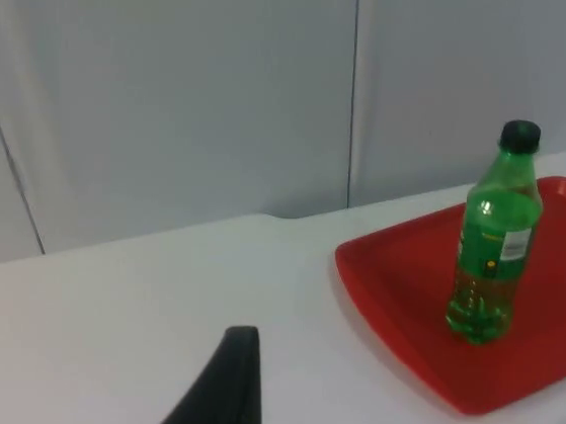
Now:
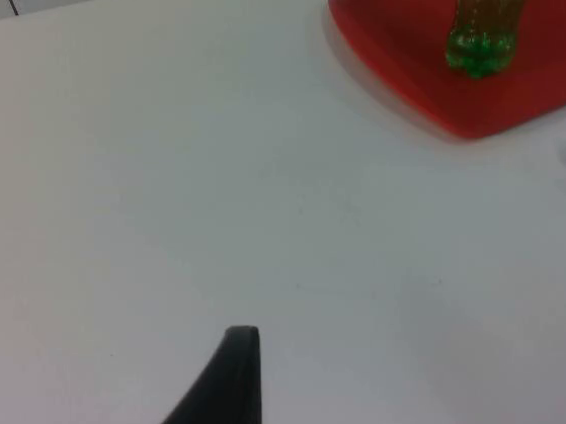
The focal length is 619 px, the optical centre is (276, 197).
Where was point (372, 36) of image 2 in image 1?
[376, 293]
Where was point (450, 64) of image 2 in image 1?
[451, 328]
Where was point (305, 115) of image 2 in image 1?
[314, 378]
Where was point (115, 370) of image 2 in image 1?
out of view
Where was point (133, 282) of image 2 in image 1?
out of view
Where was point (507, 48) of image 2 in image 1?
[504, 316]
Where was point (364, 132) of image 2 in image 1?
[371, 400]
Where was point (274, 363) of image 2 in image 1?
out of view
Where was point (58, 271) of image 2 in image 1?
out of view
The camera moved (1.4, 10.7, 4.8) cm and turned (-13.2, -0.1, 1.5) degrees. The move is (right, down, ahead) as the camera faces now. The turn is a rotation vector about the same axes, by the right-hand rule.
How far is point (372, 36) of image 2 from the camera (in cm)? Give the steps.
Same point in image 1: (376, 293)
Lens distortion: small
With the camera's turn undone = (376, 293) rotated by (13.2, 0.1, -1.5) degrees = (377, 147)
Parallax in y = 147 - 36 = 111 px
Pixels from centre = 147 - 197 = -50 px
Depth = (focal length · move down - pixels from centre · move ahead) / parallax = (619 · 10.7 - (-50) · 4.8) / 111 = (6623.3 - (-240)) / 111 = 6863.3 / 111 = 61.8 cm
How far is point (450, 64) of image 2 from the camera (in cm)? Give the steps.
Same point in image 1: (451, 328)
Lens distortion: small
With the camera's turn undone = (451, 328) rotated by (13.2, 0.1, -1.5) degrees = (450, 179)
Parallax in y = 179 - 64 = 115 px
Pixels from centre = 179 - 197 = -18 px
Depth = (focal length · move down - pixels from centre · move ahead) / parallax = (619 · 10.7 - (-18) · 4.8) / 115 = (6623.3 - (-86.4)) / 115 = 6709.7 / 115 = 58.3 cm
